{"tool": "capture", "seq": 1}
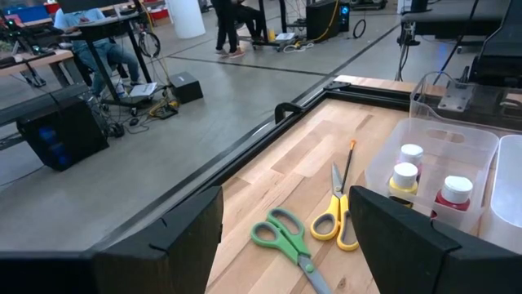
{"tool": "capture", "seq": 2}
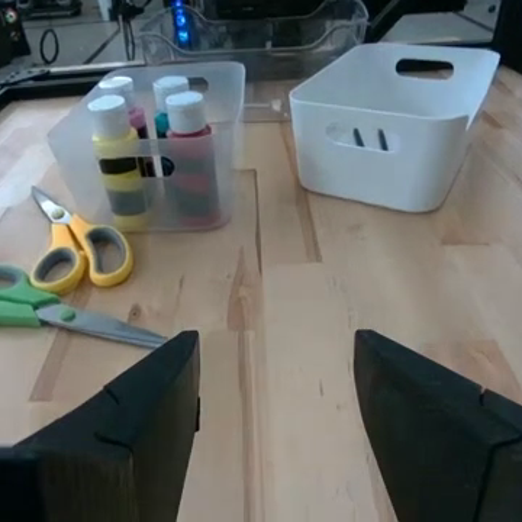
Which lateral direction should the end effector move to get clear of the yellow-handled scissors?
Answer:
Right.
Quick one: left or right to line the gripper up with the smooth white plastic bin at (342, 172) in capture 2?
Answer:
Right.
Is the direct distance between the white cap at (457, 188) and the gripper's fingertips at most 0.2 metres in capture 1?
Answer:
No.
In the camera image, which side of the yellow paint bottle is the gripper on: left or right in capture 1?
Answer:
Left.
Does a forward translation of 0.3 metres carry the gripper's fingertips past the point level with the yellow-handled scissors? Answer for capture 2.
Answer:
Yes.
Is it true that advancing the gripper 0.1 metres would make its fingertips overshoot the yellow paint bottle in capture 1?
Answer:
No.
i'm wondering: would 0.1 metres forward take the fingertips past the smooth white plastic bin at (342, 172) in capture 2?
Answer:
No.
